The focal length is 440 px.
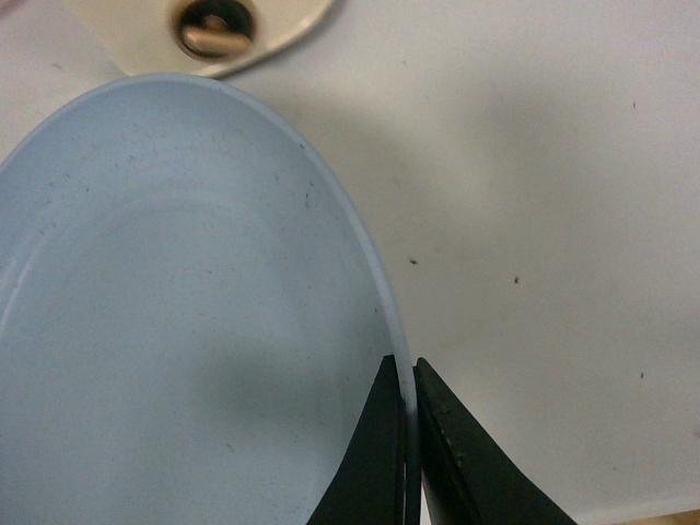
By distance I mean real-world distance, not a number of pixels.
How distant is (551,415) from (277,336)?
0.371 feet

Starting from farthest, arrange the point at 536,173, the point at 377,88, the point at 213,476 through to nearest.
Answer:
1. the point at 377,88
2. the point at 536,173
3. the point at 213,476

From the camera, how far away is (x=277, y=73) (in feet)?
0.743

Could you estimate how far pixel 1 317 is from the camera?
18.5 cm

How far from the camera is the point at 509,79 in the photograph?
0.206 meters

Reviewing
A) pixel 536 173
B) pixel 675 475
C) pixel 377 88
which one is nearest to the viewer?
pixel 675 475

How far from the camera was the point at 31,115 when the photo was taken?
0.829 feet

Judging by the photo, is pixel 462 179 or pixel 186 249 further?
pixel 462 179

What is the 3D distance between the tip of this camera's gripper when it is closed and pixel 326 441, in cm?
3.6

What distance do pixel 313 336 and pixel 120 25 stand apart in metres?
0.159

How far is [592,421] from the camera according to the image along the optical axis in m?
0.166

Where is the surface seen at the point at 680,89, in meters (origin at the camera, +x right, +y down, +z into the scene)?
(0.146, -0.079, 0.191)

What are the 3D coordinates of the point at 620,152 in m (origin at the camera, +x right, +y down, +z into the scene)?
(0.118, -0.050, 0.189)

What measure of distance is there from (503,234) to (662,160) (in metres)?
0.075

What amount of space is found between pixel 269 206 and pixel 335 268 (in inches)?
1.28

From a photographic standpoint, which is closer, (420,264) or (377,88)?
(420,264)

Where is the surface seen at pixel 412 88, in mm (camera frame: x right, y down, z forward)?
(31, -88, 212)

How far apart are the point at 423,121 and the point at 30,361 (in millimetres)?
200

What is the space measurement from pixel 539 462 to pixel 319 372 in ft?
0.331

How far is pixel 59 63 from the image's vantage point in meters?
0.259

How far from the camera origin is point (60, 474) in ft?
0.527

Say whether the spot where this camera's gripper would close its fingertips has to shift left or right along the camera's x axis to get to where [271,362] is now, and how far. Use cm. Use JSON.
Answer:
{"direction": "left", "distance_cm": 3.2}

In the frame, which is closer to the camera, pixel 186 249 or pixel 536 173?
pixel 186 249

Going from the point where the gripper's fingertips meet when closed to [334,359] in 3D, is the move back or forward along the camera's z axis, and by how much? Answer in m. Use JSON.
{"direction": "forward", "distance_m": 0.022}

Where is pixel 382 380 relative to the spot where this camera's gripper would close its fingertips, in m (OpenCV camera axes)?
(-0.001, 0.000, -0.011)

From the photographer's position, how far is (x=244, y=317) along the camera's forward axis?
13.7 centimetres

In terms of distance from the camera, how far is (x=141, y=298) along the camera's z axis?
0.158 metres
